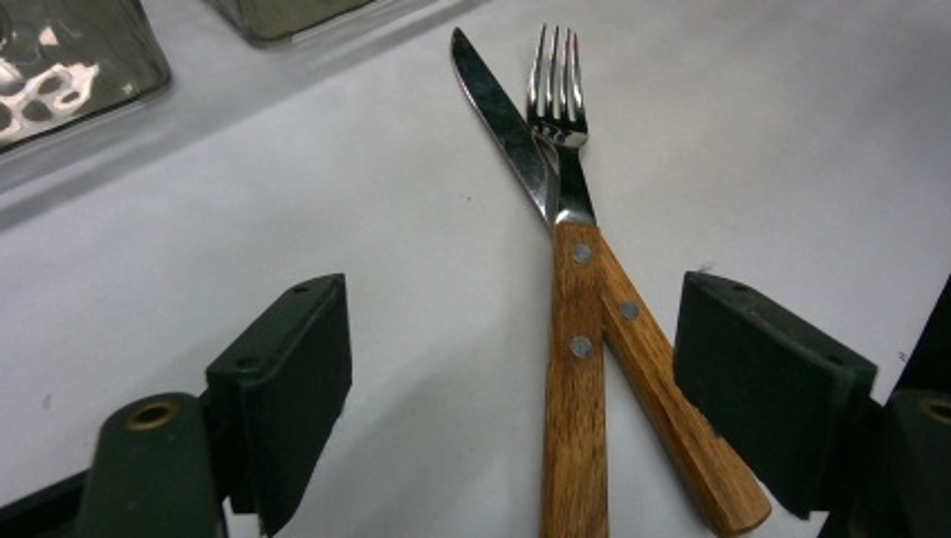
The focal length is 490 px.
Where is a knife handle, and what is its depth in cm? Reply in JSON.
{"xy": [575, 451], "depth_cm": 11.8}
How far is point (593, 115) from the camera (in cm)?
19.8
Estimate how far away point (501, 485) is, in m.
0.125
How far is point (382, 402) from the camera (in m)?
0.130
